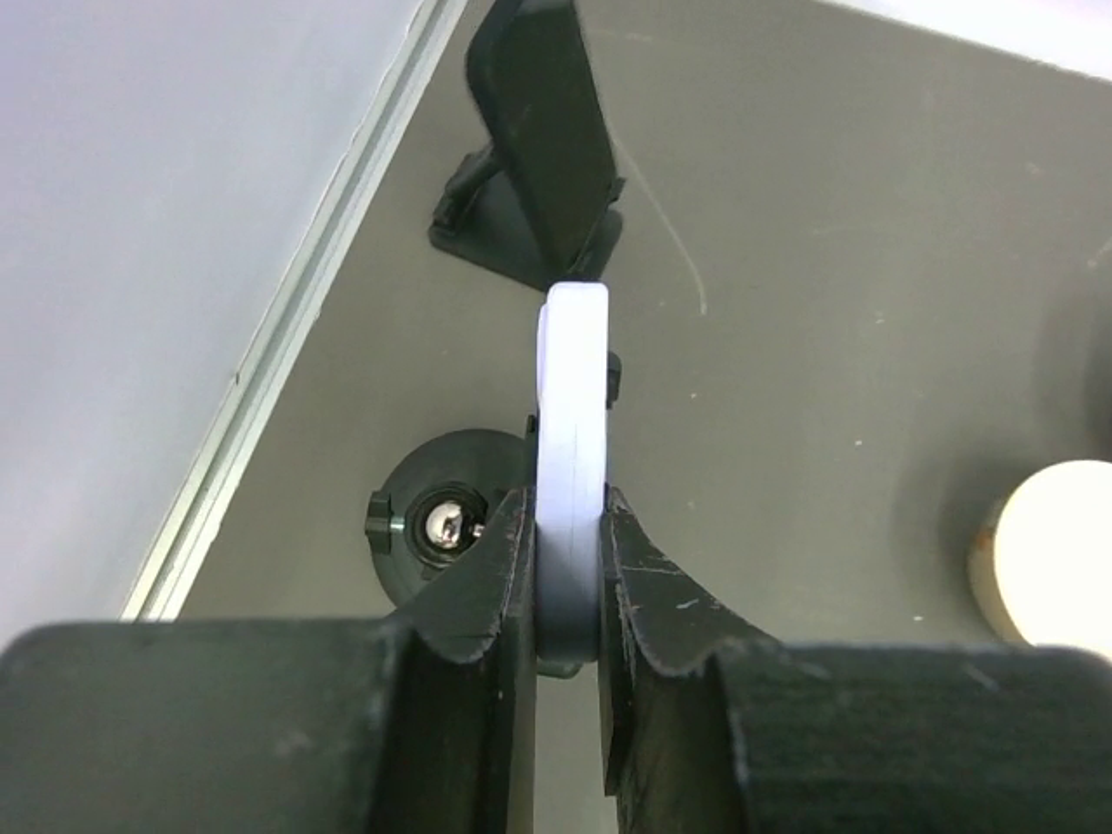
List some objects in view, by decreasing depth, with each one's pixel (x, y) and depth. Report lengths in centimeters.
- black phone stand: [480, 219], 44.1 cm
- white cylindrical object: [1041, 565], 33.8 cm
- white cylindrical object: [572, 365], 12.6 cm

